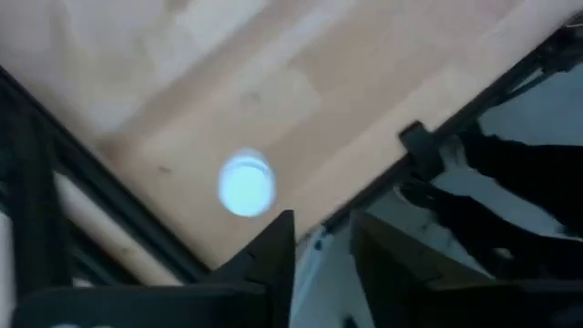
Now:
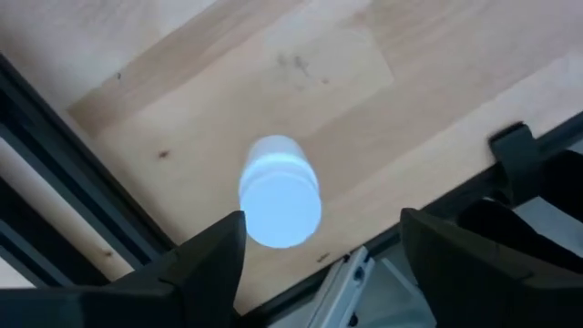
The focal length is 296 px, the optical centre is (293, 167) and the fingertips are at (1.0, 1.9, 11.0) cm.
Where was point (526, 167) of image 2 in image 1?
[430, 153]
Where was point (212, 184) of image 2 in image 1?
[201, 188]
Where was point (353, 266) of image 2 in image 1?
[313, 239]
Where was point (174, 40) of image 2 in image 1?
[168, 89]
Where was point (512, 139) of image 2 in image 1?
[414, 134]
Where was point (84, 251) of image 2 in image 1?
[109, 251]
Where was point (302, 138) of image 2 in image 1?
[264, 149]
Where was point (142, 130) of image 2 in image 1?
[148, 155]
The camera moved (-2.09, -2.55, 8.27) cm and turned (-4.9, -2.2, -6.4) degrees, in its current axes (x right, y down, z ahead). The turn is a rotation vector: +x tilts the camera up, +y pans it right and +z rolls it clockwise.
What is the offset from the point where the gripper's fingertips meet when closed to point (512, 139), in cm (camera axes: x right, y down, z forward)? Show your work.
Match in image 1: (414, 134)
Lens distortion: small
Corrected for the turn = (414, 134) rotated by (4.9, 2.2, 6.4) degrees = (433, 122)
Disparity in x = 433 - 512 = -79 px
Pixels from centre = 433 - 293 = 140 px
Depth = (focal length * move right - pixels from centre * move ahead) / disparity = (296 * (-2.09) - 140 * 8.27) / (-79) = (-618.64 - 1157.8) / (-79) = -1776.44 / (-79) = 22.5 cm
Right of the camera ~ 16.8 cm
Down from the camera ~ -2.1 cm
Offset = (right, down, depth) - fingertips = (16.8, -2.1, 22.5) - (1.0, 1.9, 11.0) = (15.8, -4.0, 11.5) cm
Would the fingertips close on that exact spot? no
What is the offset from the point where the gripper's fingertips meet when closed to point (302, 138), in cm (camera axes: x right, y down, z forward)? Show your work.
Match in image 1: (264, 149)
Lens distortion: small
Corrected for the turn = (264, 149) rotated by (4.9, 2.2, 6.4) degrees = (279, 121)
Disparity in x = 279 - 302 = -23 px
Pixels from centre = 279 - 293 = -14 px
Depth = (focal length * move right - pixels from centre * move ahead) / disparity = (296 * (-2.09) - (-14) * 8.27) / (-23) = (-618.64 - (-115.78)) / (-23) = -502.86 / (-23) = 21.9 cm
Right of the camera = (x - centre x) * depth / focal length = (302 - 293) * 21.9 / 296 = 0.7 cm
Down from the camera = (y - centre y) * depth / focal length = (138 - 167) * 21.9 / 296 = -2.1 cm
Offset = (right, down, depth) - fingertips = (0.7, -2.1, 21.9) - (1.0, 1.9, 11.0) = (-0.3, -4.0, 10.9) cm
Would the fingertips close on that exact spot? no
